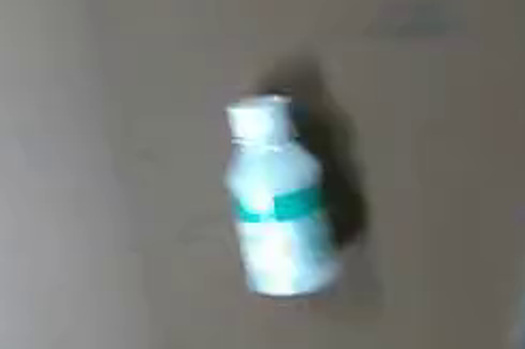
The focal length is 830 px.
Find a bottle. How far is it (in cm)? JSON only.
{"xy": [273, 178], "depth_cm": 41.9}
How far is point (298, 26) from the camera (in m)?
0.445
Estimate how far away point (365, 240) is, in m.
0.465
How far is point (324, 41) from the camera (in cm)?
44.5
